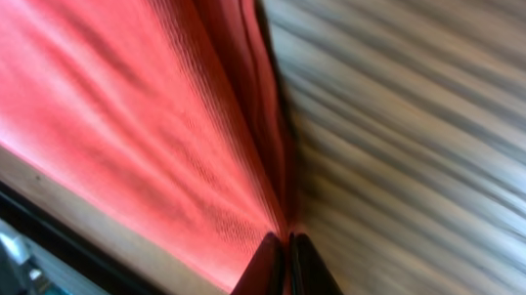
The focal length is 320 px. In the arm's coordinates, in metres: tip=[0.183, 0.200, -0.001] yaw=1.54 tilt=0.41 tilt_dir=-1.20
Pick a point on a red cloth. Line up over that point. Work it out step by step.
Red cloth: at (131, 99)
Spot straight below the gripper: (307, 214)
Error right in the picture ~ -0.058 m
Error up in the picture ~ 0.035 m
Picture right, in the arm's axes = (cos(yaw), sin(yaw)) = (cos(1.54), sin(1.54)) = (0.031, 1.000)
Picture up, in the arm's axes = (-sin(yaw), cos(yaw)) = (-1.000, 0.031)
Move = error right * picture right + error up * picture up = -0.058 * (0.031, 1.000) + 0.035 * (-1.000, 0.031) = (-0.037, -0.057) m
Target = tip + move = (0.183, 0.200) + (-0.037, -0.057) = (0.146, 0.143) m
Distance to move = sqrt((-0.037)**2 + (-0.057)**2) = 0.068 m
Lined up before moving (within 0.02 m)? 0.068 >= 0.02, so no
